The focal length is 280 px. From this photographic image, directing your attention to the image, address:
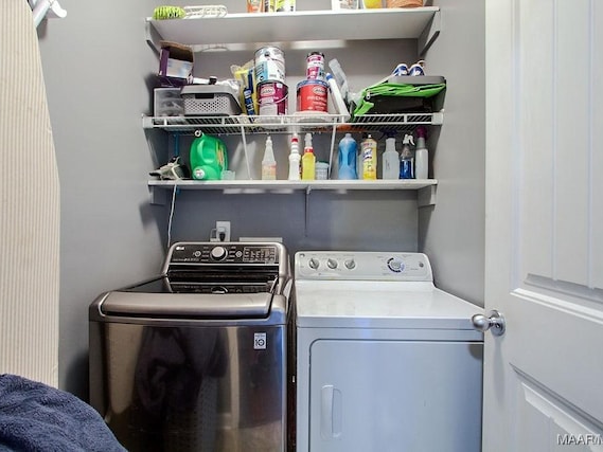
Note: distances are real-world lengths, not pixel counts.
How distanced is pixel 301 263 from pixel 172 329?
31.0 inches

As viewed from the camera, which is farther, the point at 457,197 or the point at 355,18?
the point at 355,18

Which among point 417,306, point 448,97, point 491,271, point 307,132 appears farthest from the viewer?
point 307,132

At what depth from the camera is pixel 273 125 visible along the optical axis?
1.57 meters

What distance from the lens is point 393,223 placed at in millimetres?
1795

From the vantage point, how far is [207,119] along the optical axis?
1.49 m

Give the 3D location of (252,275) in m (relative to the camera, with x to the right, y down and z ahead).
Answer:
(-0.25, 0.25, 1.43)

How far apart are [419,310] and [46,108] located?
52.8 inches

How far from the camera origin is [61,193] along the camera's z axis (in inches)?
37.5

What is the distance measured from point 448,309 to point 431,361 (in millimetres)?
217

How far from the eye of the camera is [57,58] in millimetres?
935

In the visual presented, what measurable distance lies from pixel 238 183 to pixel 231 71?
2.59ft

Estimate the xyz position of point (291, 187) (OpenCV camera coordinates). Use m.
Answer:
(-0.06, -0.23, 1.71)

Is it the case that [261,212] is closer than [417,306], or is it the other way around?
[417,306]

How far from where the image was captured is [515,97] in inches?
31.7

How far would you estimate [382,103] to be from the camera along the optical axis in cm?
144

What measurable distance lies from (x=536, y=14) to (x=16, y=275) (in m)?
1.43

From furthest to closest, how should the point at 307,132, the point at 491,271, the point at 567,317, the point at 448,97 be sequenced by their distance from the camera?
1. the point at 307,132
2. the point at 448,97
3. the point at 491,271
4. the point at 567,317

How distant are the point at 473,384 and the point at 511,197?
0.62 m

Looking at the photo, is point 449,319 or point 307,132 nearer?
point 449,319

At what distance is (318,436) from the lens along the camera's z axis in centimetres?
93

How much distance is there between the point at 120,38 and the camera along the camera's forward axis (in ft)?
4.13

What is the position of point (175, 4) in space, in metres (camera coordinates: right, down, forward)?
(-0.80, -1.40, 1.74)
